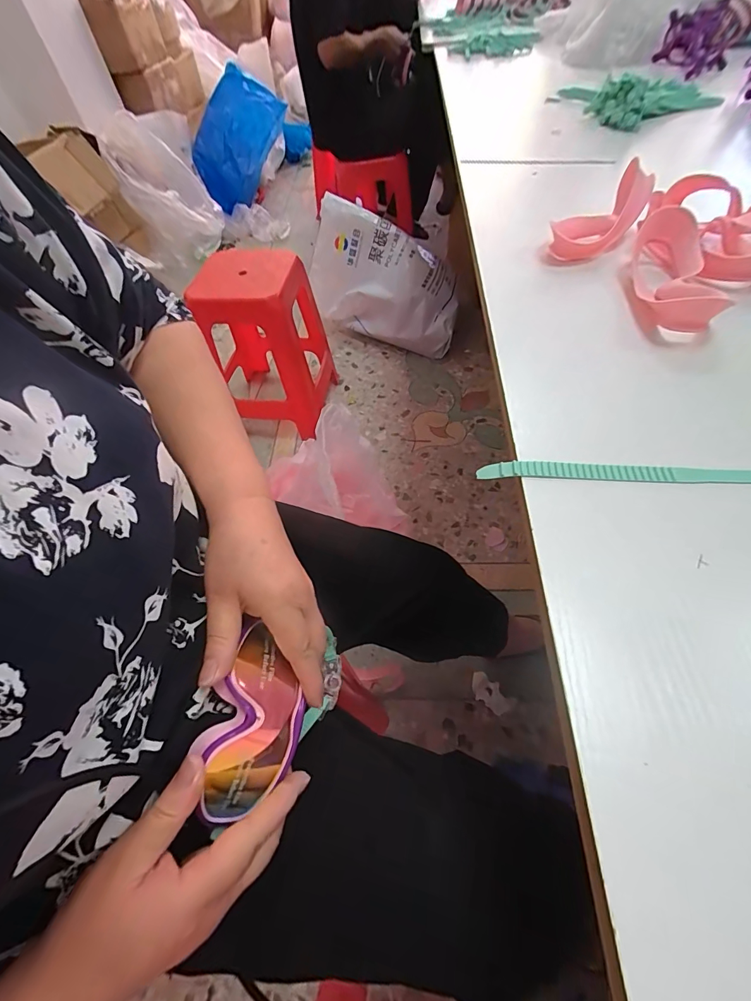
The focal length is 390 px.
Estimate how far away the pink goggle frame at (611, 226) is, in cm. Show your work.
Edges: (548, 261), (654, 176)
Actual span ≈ 14.9 cm
Apparent span = √((654 - 548)² + (261 - 176)²) = 136 px
Depth = focal length × actual span / apparent span = 390 × 14.9 / 136 = 42.7 cm
